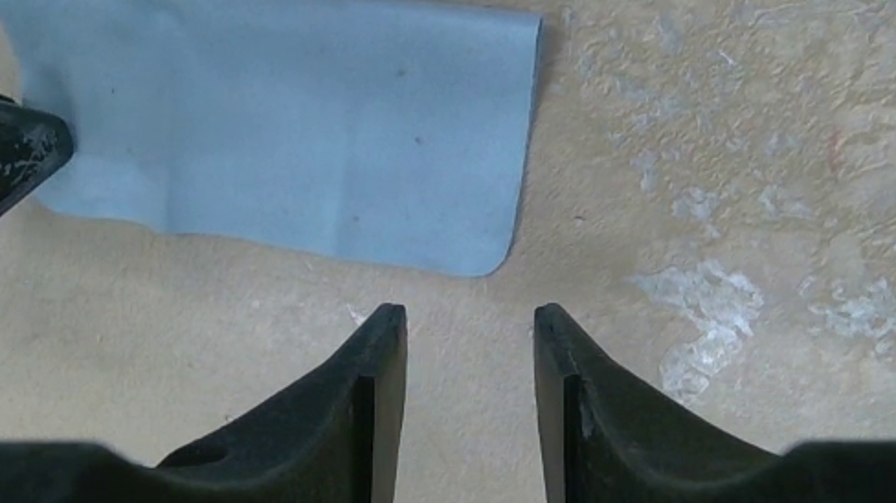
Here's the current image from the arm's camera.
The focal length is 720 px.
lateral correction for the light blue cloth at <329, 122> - left by 3 centimeters
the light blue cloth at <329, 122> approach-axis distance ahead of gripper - 5 centimeters
